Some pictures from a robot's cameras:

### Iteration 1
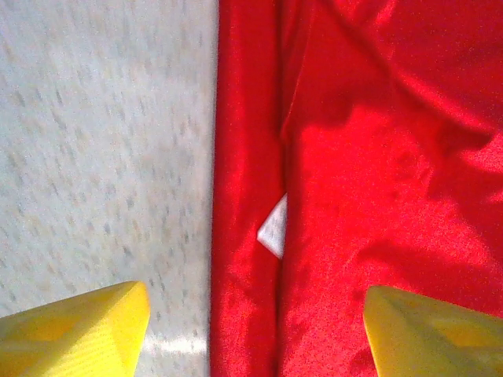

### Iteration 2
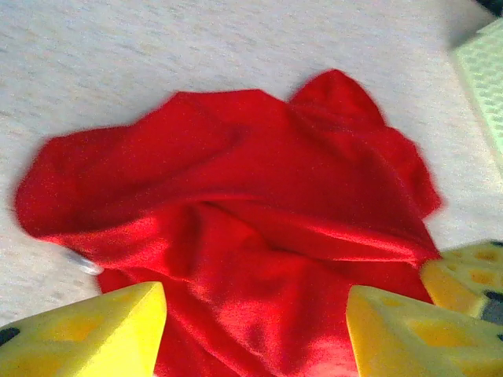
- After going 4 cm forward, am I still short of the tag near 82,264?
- yep

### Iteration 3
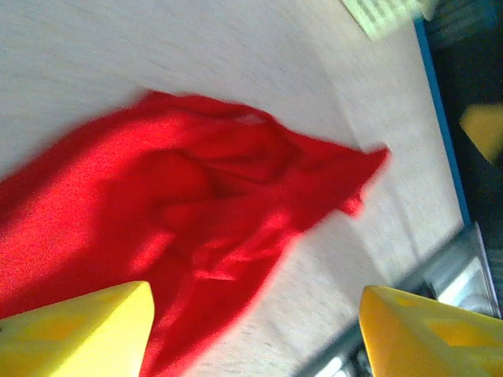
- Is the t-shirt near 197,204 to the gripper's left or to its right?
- left

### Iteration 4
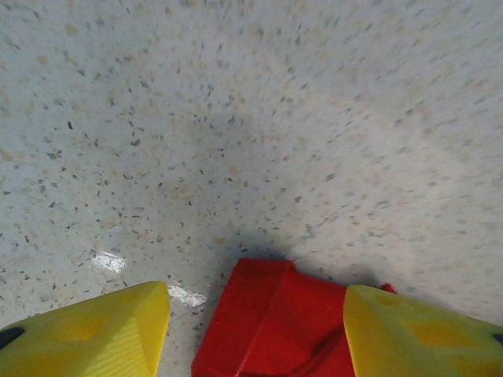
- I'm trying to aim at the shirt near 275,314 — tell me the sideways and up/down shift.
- 0.9 cm right and 3.7 cm down
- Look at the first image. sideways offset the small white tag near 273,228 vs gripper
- 1.1 cm right

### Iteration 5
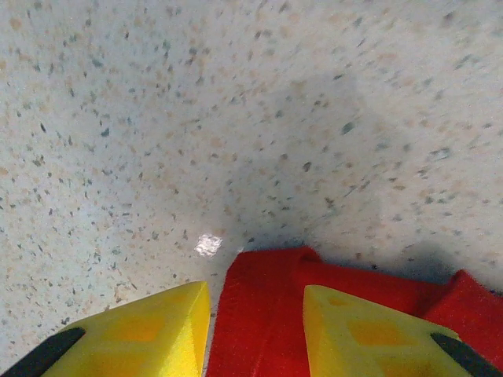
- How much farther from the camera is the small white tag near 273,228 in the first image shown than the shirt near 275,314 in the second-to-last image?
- 5.6 cm
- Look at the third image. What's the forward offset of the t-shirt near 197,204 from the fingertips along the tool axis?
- 16.0 cm
